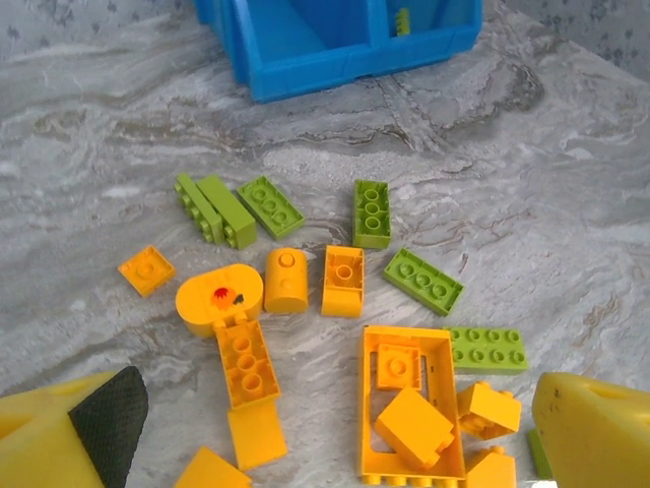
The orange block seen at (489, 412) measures 4 cm across.
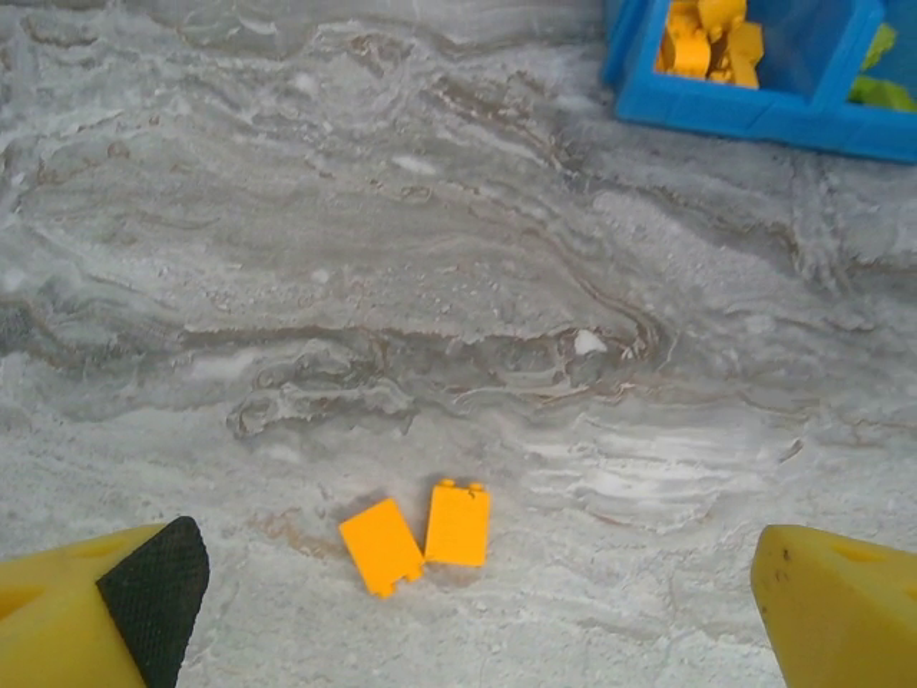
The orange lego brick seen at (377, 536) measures 3 cm across.
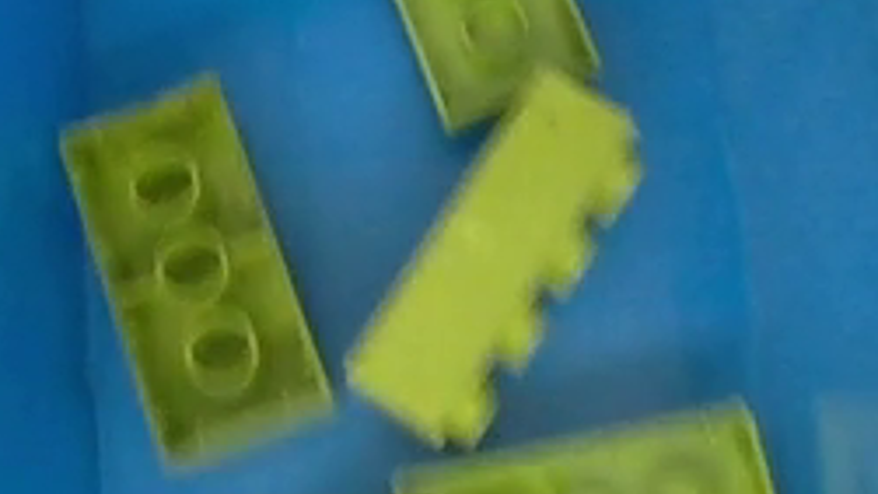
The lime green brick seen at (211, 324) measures 3 cm across.
